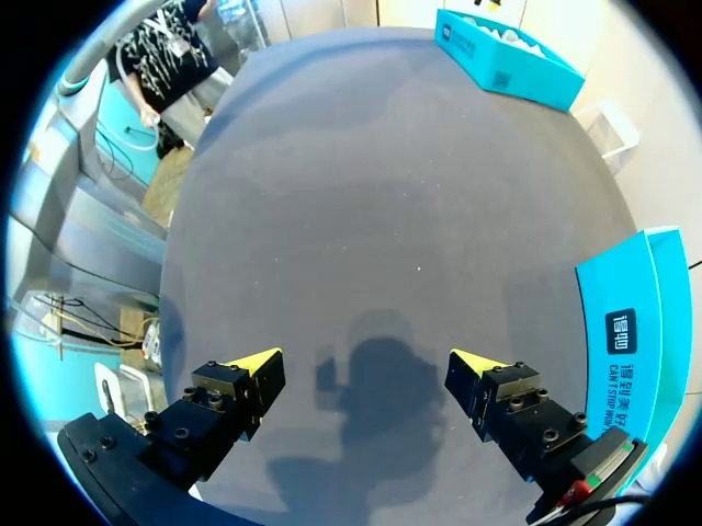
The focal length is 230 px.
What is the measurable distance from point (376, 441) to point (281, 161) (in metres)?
0.40

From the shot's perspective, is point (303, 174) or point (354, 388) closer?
point (354, 388)

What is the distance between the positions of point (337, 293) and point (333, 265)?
0.03m

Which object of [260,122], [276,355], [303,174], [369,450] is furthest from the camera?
[260,122]

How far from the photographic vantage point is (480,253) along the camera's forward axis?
25.0 centimetres

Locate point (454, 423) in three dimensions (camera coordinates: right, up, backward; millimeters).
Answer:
(97, -171, -201)

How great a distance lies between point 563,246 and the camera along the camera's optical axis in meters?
0.24

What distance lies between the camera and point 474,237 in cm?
25.6

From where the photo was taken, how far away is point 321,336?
0.24m

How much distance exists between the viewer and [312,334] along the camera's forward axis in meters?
0.24

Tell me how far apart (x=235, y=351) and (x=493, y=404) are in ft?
0.91

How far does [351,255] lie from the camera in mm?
260

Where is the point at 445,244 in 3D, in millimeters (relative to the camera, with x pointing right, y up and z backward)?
(91, 28, -256)

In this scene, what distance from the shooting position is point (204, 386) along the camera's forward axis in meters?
0.06

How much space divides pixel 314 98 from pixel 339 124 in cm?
11.9

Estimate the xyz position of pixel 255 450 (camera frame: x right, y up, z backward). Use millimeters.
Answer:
(-143, -233, -201)

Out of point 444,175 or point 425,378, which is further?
point 444,175

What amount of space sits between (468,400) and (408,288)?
0.554 feet

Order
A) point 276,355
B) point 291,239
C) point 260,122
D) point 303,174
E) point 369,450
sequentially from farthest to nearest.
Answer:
point 260,122 → point 303,174 → point 291,239 → point 369,450 → point 276,355

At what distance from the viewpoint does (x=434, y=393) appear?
21.3 cm

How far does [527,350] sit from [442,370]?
0.11m

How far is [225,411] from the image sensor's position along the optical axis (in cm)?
5.5

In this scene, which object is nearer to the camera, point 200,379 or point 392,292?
point 200,379
